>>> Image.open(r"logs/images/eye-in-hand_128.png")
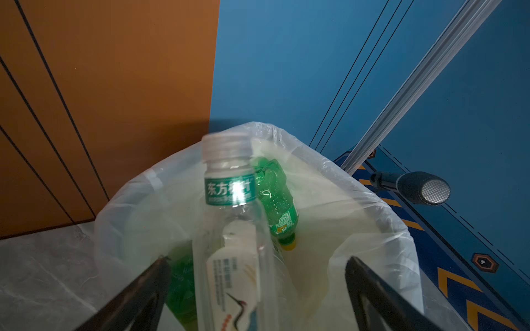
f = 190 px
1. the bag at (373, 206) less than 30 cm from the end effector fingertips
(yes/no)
yes
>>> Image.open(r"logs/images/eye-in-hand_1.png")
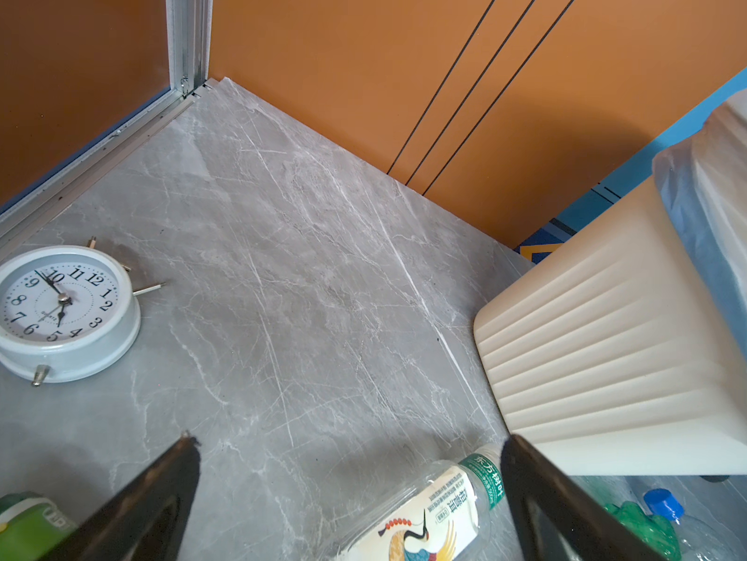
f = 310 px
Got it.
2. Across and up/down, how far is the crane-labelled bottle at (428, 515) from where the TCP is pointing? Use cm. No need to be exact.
Go 6 cm to the right and 16 cm down.
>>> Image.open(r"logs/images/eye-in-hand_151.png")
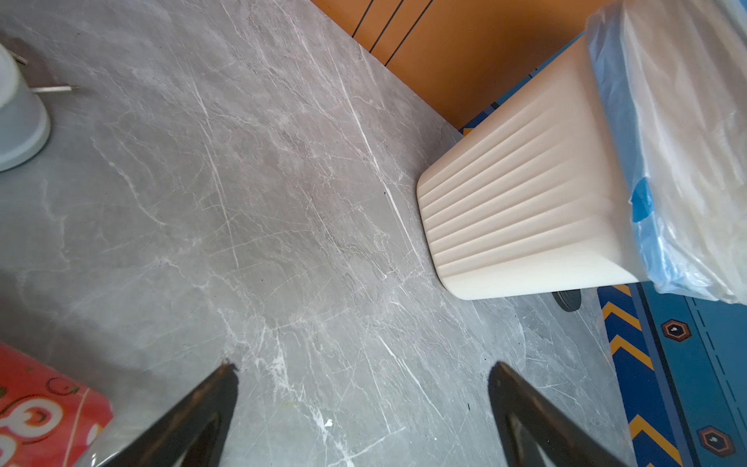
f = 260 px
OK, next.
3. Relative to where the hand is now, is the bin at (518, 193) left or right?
For the bin at (518, 193), it's right.
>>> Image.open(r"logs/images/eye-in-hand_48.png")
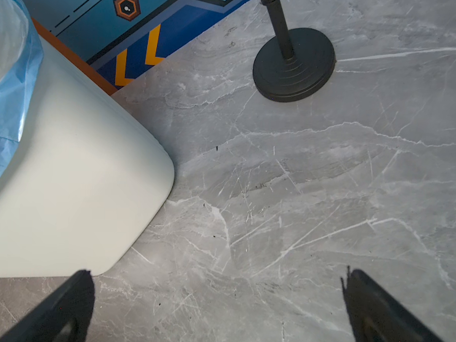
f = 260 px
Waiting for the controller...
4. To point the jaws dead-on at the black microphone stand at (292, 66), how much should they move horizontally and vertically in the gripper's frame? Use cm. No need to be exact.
11 cm to the right and 1 cm up in the tool frame.
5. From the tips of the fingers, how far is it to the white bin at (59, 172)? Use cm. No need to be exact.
Looks like 20 cm.
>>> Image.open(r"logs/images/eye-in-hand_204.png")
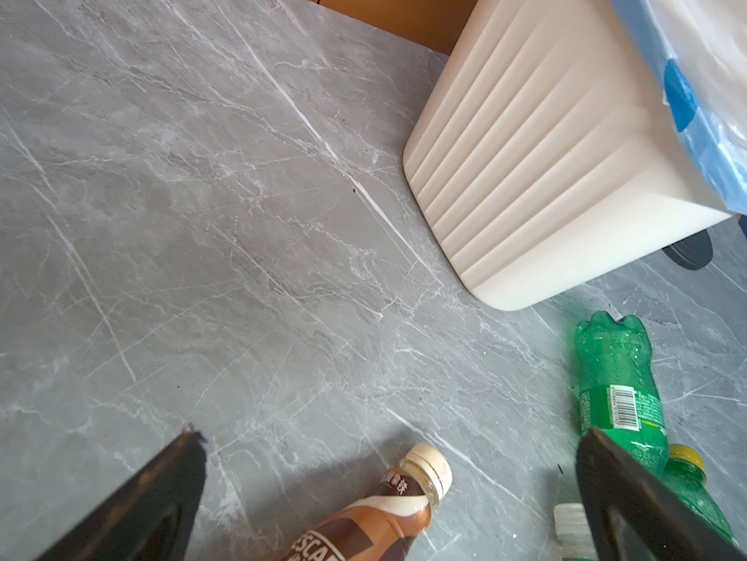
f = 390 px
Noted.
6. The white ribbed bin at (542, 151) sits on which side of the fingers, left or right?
Right for the white ribbed bin at (542, 151).
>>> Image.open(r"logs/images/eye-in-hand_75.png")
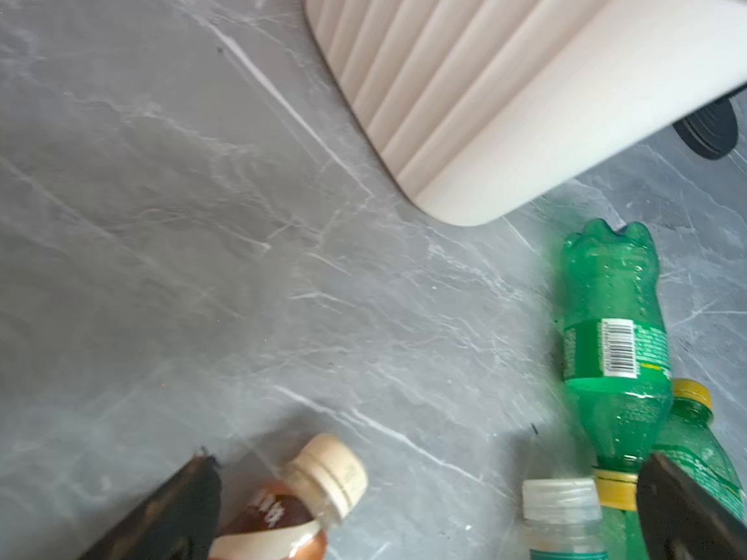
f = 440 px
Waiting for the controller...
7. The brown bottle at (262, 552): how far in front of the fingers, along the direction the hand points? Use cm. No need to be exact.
Looks like 3 cm.
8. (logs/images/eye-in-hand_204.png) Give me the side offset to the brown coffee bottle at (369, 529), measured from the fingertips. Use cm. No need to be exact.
Something like 1 cm to the left.
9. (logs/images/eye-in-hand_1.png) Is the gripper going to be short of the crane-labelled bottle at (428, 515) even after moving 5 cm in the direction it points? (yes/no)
yes
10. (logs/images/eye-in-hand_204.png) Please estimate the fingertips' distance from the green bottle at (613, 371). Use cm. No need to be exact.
Close to 30 cm.
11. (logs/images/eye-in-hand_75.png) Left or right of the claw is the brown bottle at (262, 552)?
Hmm, left.
